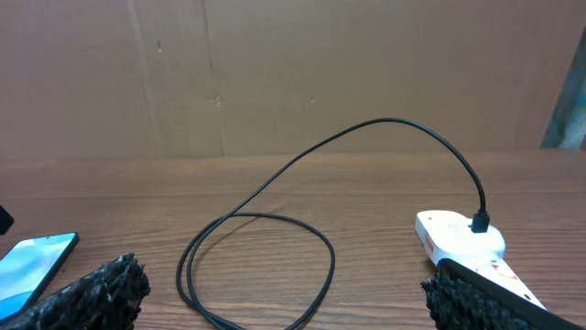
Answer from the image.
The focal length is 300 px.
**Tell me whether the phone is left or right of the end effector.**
left

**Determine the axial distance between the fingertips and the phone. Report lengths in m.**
0.202

